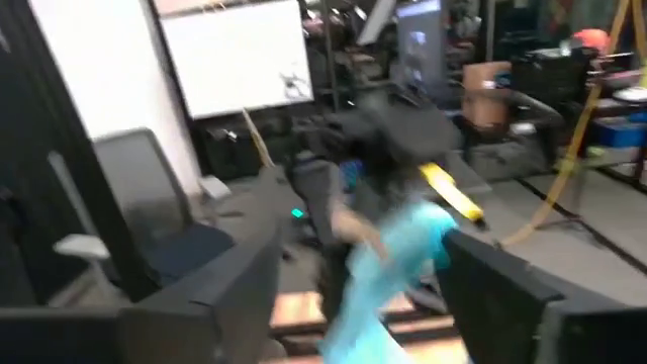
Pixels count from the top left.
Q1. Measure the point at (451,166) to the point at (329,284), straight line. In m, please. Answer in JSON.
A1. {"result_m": 0.953}

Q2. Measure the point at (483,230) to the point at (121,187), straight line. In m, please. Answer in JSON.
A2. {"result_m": 2.403}

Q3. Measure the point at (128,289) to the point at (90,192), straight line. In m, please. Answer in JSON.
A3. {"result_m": 0.195}

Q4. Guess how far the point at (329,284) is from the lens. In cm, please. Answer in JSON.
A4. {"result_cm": 27.7}

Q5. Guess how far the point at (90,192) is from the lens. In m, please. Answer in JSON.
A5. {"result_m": 0.520}

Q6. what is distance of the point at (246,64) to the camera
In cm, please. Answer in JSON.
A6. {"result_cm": 324.8}

